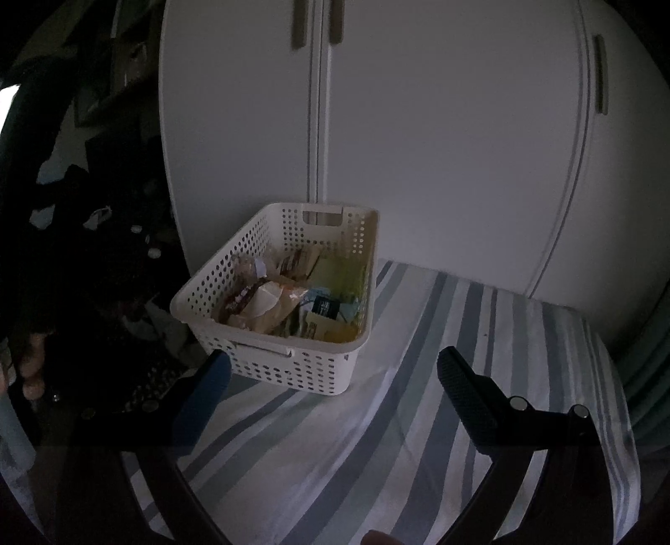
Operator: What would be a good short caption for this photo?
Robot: Basket of packets on striped bedding
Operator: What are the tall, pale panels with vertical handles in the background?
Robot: They look like the doors of a wardrobe or closet.
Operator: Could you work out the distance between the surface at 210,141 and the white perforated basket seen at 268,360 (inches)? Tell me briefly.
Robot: About 16.7 inches.
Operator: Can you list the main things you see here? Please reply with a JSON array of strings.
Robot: ["basket", "packets", "striped bedding", "wardrobe doors", "door handles", "gripper jaws"]
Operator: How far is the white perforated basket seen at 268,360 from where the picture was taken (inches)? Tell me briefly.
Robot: Close to 8.7 inches.
